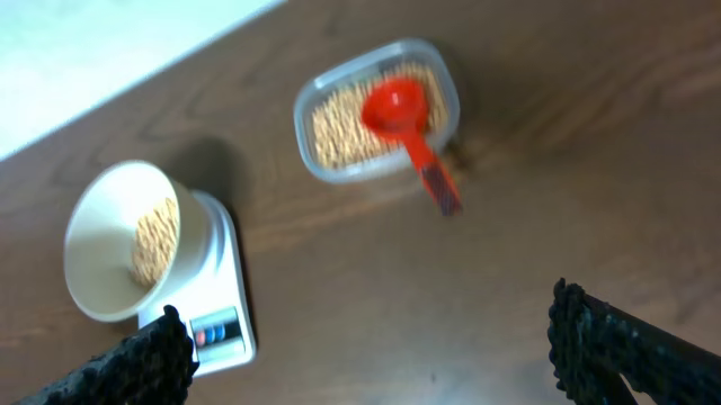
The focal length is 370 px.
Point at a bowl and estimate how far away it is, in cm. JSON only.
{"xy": [133, 186], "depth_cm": 42.9}
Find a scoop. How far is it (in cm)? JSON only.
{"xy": [394, 114], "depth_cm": 35.9}
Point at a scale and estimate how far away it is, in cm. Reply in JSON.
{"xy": [208, 302], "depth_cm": 42.5}
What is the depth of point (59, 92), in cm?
57.5
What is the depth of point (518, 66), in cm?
38.9
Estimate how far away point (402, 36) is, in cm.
44.6
